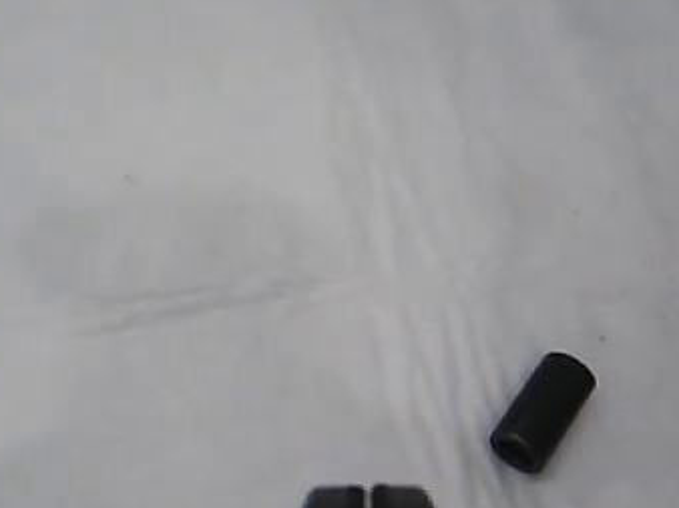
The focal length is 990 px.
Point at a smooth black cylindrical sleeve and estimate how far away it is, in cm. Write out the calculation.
Location: (543, 414)
Edges: (509, 464), (578, 361)
Apparent span = sqrt((578 - 509)^2 + (464 - 361)^2) = 124 px
Real span ≈ 3.7 cm
Distance = focal length * real span / apparent span = 990 * 3.7 / 124 = 29.5 cm
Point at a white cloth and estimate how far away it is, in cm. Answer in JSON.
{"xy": [167, 193], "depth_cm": 30.7}
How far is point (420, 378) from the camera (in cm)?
29.8
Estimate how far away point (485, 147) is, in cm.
33.6
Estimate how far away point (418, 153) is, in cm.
33.0
